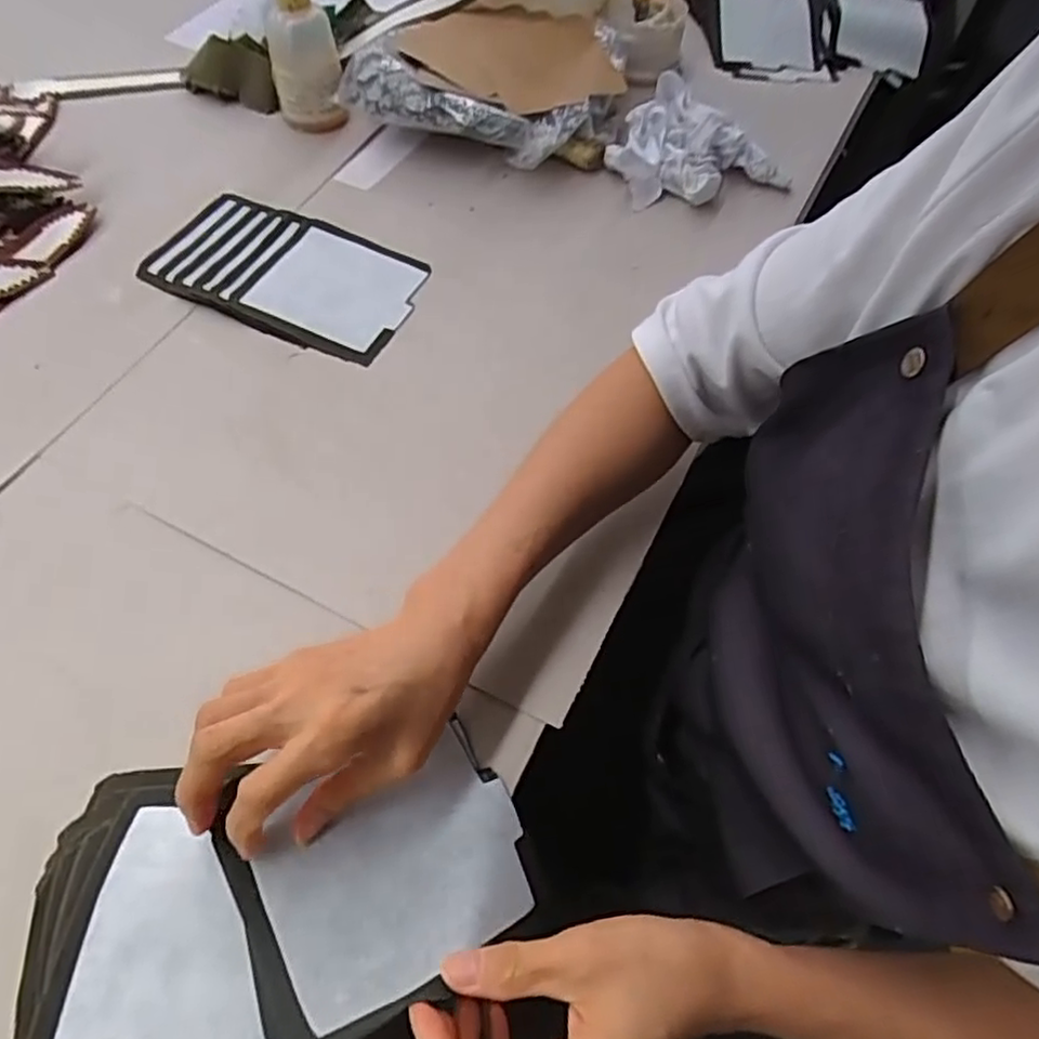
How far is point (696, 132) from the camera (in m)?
0.653
